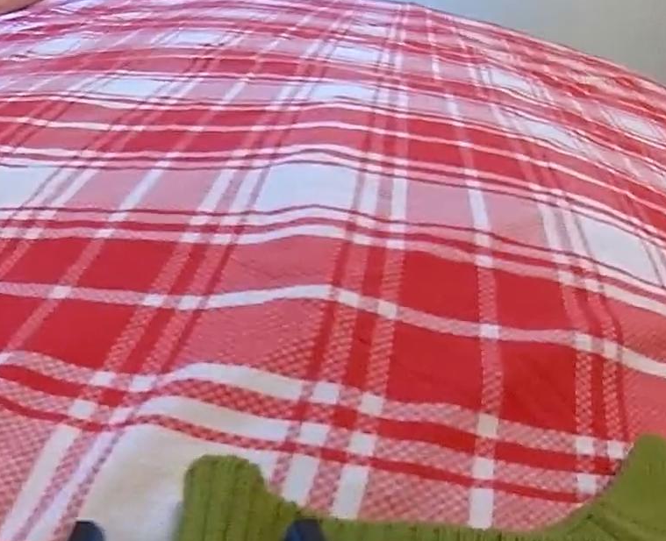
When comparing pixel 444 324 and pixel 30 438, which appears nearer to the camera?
pixel 30 438

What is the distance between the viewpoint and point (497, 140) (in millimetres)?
390

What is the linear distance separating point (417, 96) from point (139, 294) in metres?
0.339

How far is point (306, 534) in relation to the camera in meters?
0.100

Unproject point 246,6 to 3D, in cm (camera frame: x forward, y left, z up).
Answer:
(81.4, 11.2, 44.5)

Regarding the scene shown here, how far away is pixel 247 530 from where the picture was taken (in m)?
0.113

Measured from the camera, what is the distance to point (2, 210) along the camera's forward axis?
24.2 centimetres

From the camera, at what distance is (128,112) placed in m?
0.358

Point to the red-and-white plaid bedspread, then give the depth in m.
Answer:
[119, 258], 0.216 m

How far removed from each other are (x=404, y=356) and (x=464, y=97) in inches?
14.59

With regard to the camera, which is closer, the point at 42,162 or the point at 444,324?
the point at 444,324

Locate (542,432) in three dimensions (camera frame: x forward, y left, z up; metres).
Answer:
(0.164, -0.072, -0.048)

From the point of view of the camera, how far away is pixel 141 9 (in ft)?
2.527

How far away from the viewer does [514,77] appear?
2.090ft

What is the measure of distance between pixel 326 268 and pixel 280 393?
73mm

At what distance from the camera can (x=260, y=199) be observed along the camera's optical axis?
26.3 cm

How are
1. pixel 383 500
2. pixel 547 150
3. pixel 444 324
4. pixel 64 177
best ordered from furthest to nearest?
pixel 547 150, pixel 64 177, pixel 444 324, pixel 383 500

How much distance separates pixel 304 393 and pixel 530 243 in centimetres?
16.3
